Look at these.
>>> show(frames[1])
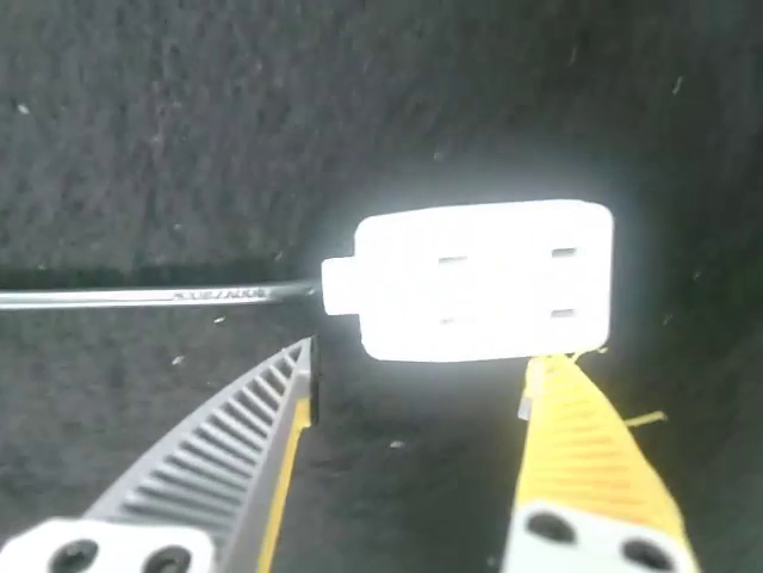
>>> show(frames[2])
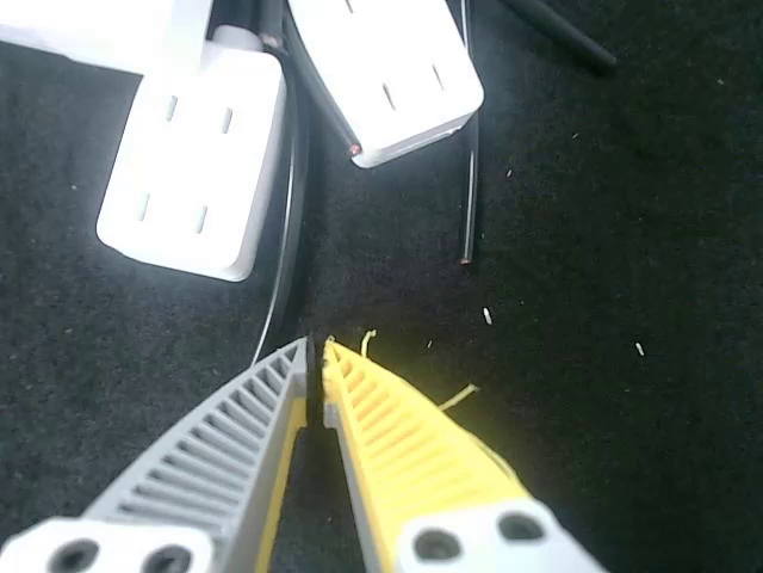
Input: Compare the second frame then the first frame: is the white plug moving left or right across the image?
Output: right
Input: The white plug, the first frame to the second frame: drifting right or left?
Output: left
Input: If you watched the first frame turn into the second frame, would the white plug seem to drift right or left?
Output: left
